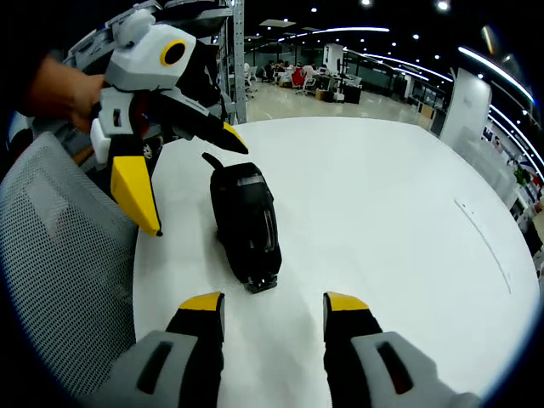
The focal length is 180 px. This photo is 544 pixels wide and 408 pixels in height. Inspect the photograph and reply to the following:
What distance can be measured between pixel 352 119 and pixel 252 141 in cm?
39.5

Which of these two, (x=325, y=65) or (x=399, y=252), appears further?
(x=325, y=65)

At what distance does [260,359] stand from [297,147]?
34.8 cm

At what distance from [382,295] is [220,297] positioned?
15.4 cm

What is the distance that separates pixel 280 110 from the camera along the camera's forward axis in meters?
2.867

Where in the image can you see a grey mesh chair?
(59, 256)

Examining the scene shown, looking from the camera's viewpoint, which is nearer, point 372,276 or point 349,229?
point 372,276

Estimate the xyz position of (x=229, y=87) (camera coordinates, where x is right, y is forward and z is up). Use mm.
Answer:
(-305, 991, 836)

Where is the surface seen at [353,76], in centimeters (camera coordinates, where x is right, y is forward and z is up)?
(212.7, 346.9, 361.3)

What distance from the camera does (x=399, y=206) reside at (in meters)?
0.231

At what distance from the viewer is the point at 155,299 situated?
0.454 ft

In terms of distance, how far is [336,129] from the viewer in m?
0.434

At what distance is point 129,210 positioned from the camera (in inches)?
3.01

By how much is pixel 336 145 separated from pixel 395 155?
0.537 feet

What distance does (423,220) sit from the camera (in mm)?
211

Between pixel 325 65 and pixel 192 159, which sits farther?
pixel 325 65

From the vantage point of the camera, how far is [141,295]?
5.45 inches

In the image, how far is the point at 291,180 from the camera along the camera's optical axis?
0.877 feet
